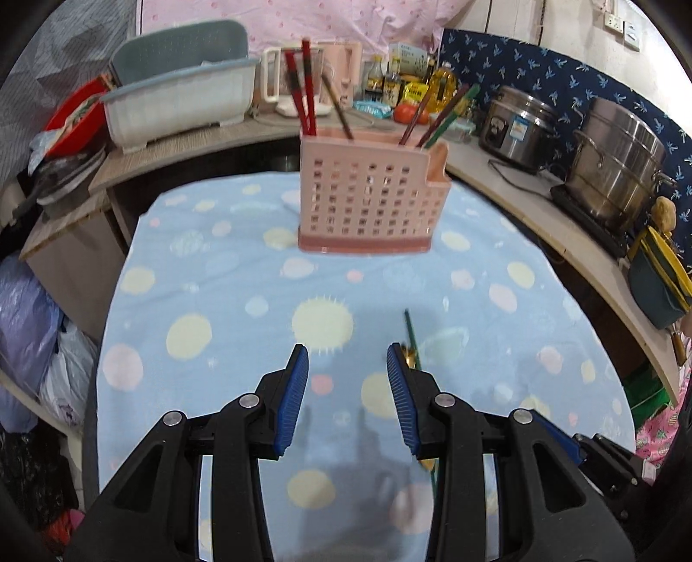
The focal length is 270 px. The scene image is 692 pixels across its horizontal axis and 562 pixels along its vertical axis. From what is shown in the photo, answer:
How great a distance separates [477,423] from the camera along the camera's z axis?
0.211 feet

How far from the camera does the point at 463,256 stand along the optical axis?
0.371 metres

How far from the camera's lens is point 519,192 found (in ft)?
1.794

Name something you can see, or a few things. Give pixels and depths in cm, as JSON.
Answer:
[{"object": "pink holder", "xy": [368, 208], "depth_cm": 30.3}]

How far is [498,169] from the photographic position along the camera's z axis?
1.961 feet

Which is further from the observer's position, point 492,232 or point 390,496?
point 492,232

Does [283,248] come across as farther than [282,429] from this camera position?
Yes

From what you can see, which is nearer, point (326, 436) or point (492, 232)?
point (326, 436)

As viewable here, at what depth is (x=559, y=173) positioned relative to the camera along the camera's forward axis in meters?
0.764

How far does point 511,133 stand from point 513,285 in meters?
0.617

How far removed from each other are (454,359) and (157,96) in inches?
28.96

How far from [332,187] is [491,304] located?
245mm

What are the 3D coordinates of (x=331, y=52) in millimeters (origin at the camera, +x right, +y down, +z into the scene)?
(-48, -705, 594)

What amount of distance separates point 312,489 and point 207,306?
208mm

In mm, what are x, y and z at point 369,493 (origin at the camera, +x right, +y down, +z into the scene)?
(18, 164, 156)

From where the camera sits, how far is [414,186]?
29.0 cm

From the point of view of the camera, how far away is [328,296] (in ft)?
0.954

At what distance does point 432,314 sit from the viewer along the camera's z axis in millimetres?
288
